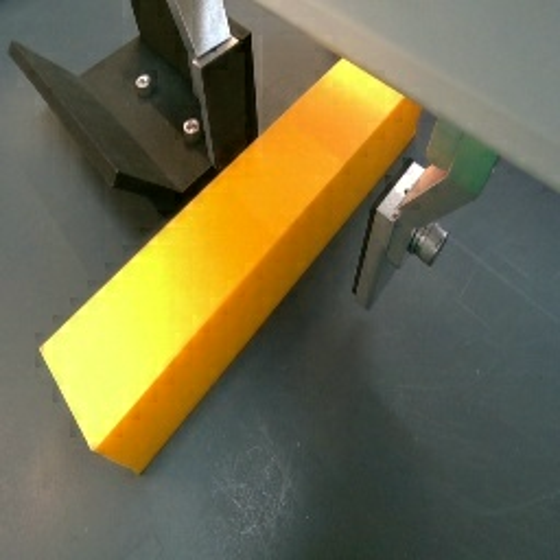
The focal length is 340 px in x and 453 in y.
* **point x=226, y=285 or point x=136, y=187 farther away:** point x=136, y=187
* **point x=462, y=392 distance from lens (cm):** 14.1
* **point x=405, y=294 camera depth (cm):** 16.1
